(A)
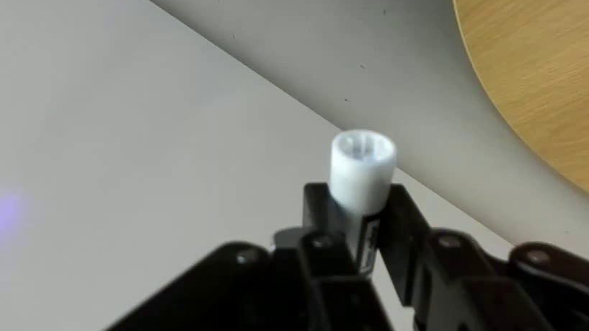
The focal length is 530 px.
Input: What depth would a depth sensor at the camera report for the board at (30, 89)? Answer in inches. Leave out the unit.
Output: 14.5
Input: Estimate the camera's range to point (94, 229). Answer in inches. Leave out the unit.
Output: 13.9
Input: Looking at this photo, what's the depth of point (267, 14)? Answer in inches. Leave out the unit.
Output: 21.2
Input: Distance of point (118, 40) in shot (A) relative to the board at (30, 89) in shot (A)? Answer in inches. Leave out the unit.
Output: 3.3
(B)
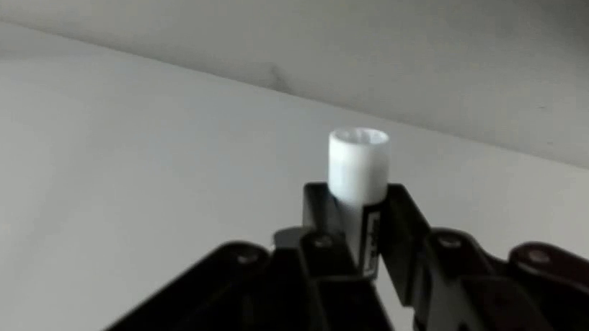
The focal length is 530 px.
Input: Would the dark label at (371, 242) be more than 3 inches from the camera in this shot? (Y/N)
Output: Y
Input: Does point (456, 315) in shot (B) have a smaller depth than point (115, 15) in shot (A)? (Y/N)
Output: Y
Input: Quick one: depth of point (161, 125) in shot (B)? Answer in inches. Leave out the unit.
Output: 14.8
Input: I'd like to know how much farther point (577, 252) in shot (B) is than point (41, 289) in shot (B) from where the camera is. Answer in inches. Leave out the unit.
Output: 3.5
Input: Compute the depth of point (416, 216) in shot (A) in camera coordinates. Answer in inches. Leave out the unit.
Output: 5.8
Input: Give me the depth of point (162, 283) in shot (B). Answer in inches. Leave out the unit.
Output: 11.3
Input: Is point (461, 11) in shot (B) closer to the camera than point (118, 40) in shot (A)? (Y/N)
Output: N
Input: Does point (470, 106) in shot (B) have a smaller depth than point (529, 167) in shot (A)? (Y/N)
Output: Y
